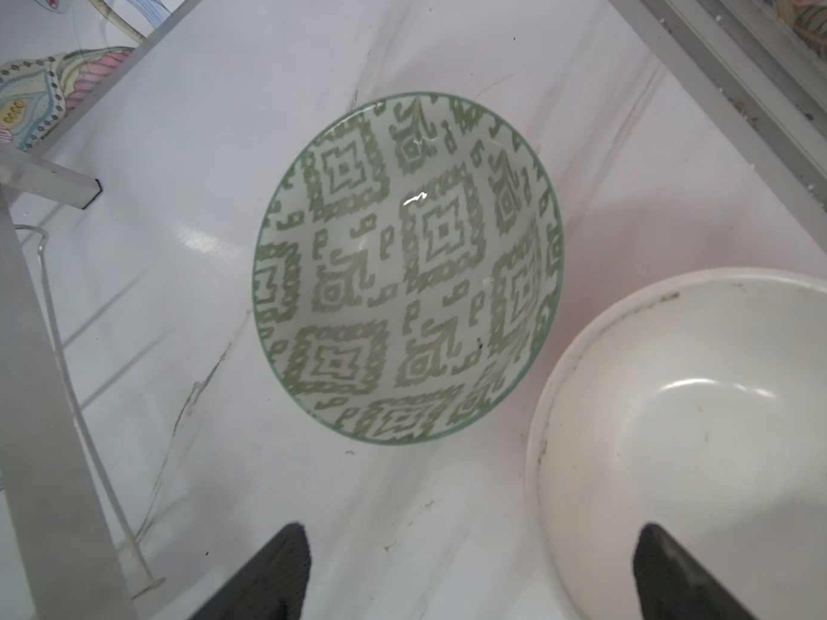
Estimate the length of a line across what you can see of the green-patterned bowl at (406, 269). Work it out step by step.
True size ~ 11.8 cm
Edges: (400, 445), (415, 93)
Size in pixels = sqrt((415 - 400)**2 + (445 - 93)**2) = 352 px
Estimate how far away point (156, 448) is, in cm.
22.8
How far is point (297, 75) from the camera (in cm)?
23.5
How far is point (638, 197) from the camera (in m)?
0.176
